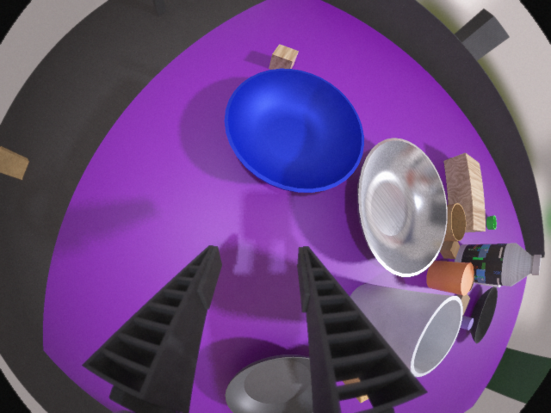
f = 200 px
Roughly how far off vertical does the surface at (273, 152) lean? Roughly 89°
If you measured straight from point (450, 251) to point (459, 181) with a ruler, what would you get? Roughly 5 inches
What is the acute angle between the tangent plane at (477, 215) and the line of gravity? Roughly 89°
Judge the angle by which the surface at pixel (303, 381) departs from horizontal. Roughly 0°
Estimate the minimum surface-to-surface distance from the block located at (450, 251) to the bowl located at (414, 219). Roughly 2 inches
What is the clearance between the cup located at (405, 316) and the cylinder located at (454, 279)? Roughly 4 inches
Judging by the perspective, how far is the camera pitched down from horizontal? Roughly 77°
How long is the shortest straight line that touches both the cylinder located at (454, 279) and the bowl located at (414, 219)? Roughly 2 inches
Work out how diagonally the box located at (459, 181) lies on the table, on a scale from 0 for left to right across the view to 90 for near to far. Roughly 84°
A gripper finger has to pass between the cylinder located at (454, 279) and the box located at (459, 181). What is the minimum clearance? Roughly 2 inches
